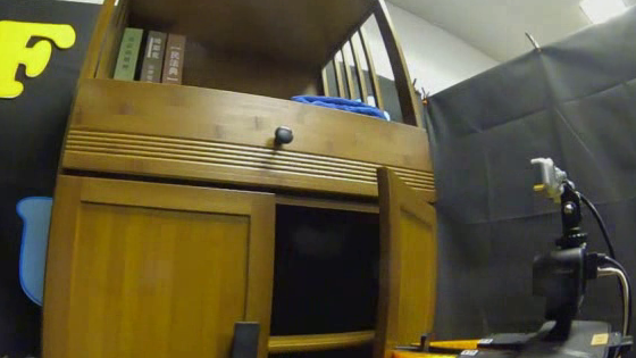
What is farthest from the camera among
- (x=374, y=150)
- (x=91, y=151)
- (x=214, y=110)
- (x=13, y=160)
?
(x=13, y=160)

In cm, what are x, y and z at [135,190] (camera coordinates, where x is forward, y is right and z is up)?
(38.5, -21.1, -1.4)

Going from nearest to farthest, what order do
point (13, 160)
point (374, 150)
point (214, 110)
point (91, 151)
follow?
point (91, 151) → point (214, 110) → point (374, 150) → point (13, 160)

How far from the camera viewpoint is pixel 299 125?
52.0 cm

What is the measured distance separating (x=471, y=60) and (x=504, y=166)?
71.91 inches

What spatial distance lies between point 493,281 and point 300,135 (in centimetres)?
94.1

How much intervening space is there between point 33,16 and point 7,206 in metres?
0.720

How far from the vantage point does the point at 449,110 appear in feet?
4.827

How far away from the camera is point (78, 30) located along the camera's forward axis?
851 mm

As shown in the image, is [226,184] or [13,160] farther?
[13,160]

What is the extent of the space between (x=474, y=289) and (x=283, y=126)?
984 mm

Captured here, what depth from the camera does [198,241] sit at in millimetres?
406

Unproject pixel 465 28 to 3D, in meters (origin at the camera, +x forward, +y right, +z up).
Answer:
(2.544, 1.286, 1.318)

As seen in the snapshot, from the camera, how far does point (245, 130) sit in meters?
0.480

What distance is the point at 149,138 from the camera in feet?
1.365

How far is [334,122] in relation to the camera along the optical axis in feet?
1.804

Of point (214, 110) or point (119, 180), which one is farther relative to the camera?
point (214, 110)

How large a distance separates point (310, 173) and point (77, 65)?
79.7cm

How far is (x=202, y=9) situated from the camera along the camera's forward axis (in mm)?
790

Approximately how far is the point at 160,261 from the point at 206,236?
0.064 meters

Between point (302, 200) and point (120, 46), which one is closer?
point (302, 200)

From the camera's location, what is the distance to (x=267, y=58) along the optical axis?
1015 mm

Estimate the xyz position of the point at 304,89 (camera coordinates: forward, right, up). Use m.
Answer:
(1.059, -0.027, 0.301)
